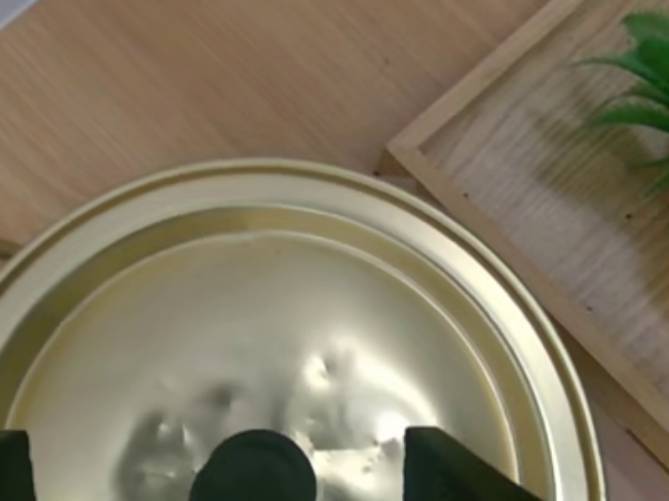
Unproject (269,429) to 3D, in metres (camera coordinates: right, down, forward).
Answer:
(-0.016, 0.043, 0.153)

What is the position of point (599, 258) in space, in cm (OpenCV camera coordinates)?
(9.5, 0.3, 24.1)

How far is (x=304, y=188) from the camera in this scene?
173 mm

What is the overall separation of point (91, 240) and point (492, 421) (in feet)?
0.370

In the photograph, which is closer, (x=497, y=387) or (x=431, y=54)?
(x=497, y=387)

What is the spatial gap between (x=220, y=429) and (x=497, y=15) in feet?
0.664

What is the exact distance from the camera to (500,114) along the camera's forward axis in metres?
0.252

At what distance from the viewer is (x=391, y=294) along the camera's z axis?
172 millimetres

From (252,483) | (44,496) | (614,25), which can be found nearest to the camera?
(252,483)

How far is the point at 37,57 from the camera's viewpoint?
0.258 metres

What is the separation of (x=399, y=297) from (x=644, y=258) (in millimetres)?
118

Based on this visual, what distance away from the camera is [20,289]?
162mm

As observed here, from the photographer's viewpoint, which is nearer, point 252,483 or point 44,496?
point 252,483

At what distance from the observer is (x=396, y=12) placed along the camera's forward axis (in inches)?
10.63

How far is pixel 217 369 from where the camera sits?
0.534ft

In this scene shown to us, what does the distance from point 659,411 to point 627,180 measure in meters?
0.085

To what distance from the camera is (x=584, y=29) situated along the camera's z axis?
0.262m

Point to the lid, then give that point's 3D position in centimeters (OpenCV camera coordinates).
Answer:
[290,312], at (-1.2, 1.6, 16.9)
